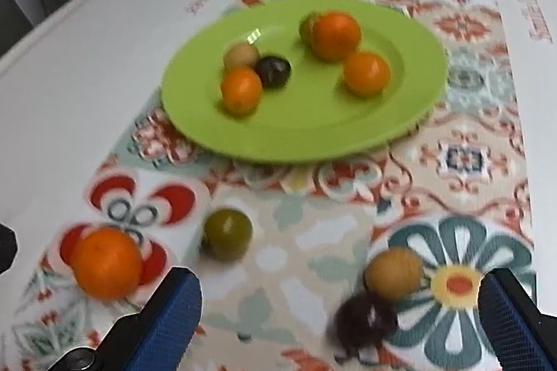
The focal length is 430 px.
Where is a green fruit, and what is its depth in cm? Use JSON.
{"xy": [228, 233], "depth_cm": 20.8}
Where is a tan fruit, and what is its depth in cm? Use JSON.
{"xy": [391, 271], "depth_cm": 19.1}
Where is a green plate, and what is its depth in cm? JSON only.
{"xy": [390, 107], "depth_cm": 28.4}
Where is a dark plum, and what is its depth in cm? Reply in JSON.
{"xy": [362, 322], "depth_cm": 17.6}
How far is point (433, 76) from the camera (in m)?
0.300
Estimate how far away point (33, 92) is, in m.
0.355
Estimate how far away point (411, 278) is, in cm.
19.0
